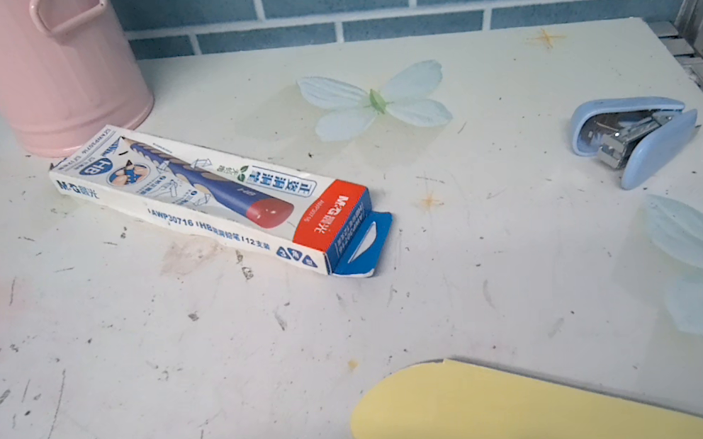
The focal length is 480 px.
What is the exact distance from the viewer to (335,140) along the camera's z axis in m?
0.317

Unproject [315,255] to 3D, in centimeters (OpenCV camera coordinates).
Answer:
(-1.6, 1.8, 22.8)

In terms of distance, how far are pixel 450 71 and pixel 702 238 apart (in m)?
0.202

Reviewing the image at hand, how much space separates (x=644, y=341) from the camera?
7.46 inches

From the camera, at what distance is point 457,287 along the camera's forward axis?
22.1 cm

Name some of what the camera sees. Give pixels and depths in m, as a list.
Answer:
- blue stapler (633,137): 0.252 m
- pencil carton (220,198): 0.262 m

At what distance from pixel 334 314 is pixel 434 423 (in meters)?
0.068

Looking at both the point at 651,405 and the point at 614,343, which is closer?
the point at 651,405

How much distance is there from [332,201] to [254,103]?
142mm

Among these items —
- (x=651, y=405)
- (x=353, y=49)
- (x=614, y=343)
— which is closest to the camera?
(x=651, y=405)

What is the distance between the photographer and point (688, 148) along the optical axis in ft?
0.897

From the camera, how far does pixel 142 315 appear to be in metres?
0.232

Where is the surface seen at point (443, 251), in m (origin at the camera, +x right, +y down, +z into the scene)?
(0.047, 0.016, 0.238)

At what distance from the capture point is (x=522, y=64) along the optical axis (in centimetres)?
36.0

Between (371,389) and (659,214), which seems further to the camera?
(659,214)

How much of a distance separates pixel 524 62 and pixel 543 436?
0.903 feet

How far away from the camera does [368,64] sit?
38.4cm

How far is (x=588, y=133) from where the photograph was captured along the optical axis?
0.271 meters
